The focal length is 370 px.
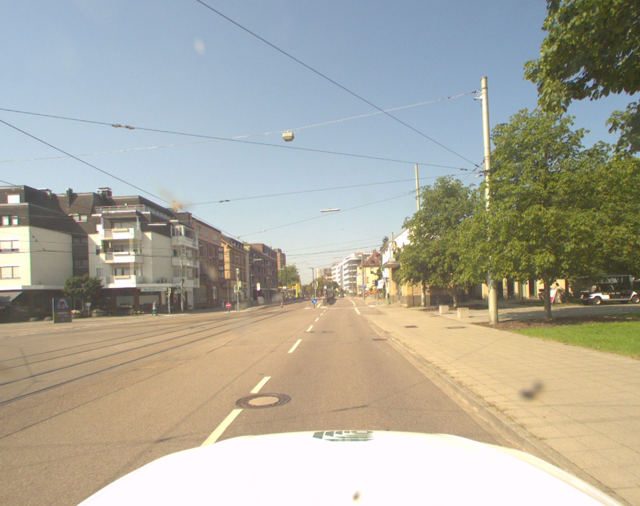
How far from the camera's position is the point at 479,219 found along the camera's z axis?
47.1 ft

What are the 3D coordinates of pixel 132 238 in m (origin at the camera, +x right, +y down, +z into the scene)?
(-21.91, -1.53, 44.70)

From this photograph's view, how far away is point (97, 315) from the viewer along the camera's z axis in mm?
41456

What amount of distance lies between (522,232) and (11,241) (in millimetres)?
49058

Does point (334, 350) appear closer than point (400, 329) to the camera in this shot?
Yes

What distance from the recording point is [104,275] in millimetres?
46175

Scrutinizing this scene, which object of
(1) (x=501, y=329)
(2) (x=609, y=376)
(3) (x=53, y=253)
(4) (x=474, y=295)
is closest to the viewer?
(2) (x=609, y=376)

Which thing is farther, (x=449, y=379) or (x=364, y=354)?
(x=364, y=354)

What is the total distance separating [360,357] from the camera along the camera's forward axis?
28.8 feet

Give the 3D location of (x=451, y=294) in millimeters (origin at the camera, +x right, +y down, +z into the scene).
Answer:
(11763, 3656, 31903)

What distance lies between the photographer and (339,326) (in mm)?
17647

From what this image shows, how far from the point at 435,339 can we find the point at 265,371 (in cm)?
571

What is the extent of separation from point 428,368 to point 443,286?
22.9 m

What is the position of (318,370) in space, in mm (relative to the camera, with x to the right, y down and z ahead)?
(-14, 2415, 7407)

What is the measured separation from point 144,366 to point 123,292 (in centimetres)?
4460

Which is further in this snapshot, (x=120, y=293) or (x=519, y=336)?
(x=120, y=293)

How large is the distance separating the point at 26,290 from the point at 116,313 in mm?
8829

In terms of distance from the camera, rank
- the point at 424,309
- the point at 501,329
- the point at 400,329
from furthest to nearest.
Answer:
the point at 424,309 > the point at 400,329 > the point at 501,329

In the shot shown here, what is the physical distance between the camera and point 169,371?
26.5ft

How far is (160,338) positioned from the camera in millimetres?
15958

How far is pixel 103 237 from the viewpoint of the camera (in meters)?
44.9

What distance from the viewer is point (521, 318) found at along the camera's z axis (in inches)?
635

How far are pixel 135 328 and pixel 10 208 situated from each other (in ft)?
95.7
